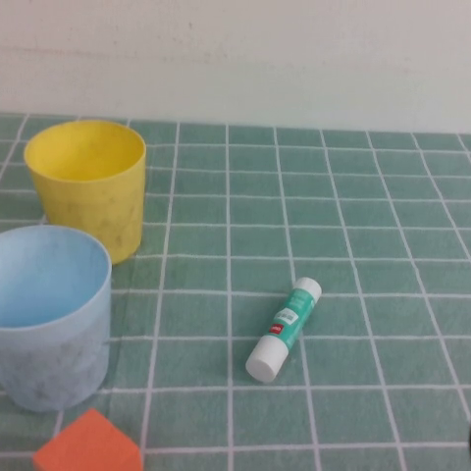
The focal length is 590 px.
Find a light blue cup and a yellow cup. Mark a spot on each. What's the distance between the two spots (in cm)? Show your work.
Light blue cup: pixel (38, 312), depth ~ 37.4 cm
Yellow cup: pixel (89, 185), depth ~ 39.7 cm
Offset in the image plane ~ 8.5 cm
Depth offset = 39.7 - 37.4 = 2.3 cm
Straight-line distance = sqrt(offset in the image plane**2 + depth offset**2) = sqrt(8.5**2 + 2.3**2) = 8.8 cm
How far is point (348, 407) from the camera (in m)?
0.387
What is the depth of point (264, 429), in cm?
36.9
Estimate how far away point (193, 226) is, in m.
0.504
